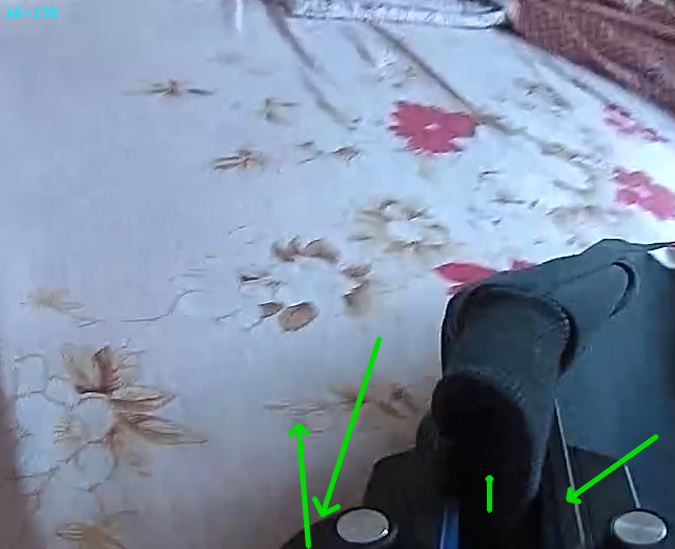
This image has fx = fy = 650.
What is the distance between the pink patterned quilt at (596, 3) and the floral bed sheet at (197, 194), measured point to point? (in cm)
92.5 centimeters.
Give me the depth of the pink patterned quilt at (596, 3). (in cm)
101.6 centimeters.
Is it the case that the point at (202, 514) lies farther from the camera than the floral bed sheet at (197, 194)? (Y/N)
N.
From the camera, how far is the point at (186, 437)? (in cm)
26.0 centimeters.
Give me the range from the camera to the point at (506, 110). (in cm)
68.3 centimeters.
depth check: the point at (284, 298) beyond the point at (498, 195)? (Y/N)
N.
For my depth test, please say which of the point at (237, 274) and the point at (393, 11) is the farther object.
The point at (393, 11).
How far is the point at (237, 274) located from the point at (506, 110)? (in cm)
44.6 centimeters.
